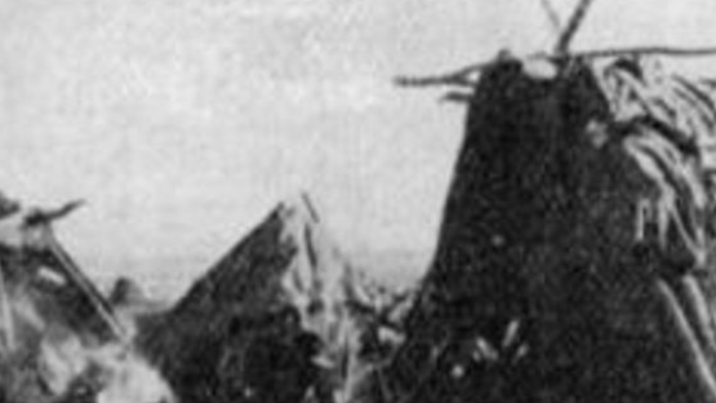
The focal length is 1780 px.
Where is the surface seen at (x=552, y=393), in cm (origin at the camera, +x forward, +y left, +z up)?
(1118, -123, -121)

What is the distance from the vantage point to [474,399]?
1146cm

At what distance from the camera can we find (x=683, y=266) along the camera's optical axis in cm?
1083

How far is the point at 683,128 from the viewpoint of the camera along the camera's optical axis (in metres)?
11.4

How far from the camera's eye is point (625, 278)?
433 inches

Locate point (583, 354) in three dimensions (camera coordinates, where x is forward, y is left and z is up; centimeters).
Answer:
(1110, -142, -96)

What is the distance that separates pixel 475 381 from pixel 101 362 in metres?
2.54

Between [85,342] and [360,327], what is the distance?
2.80 meters

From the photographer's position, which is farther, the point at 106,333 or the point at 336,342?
the point at 106,333

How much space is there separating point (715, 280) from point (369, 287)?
292 cm

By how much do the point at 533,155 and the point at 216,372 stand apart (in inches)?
97.6

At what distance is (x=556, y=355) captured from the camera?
1122cm

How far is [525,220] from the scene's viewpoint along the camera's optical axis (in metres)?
11.6

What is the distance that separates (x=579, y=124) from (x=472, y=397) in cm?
189

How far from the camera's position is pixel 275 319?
1161 cm

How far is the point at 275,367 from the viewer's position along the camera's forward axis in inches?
450

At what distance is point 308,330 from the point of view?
1147cm

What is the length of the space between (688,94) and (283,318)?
10.1 ft

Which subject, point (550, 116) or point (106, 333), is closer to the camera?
point (550, 116)

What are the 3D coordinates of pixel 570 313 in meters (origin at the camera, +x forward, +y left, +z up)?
(11.19, -1.35, -0.71)
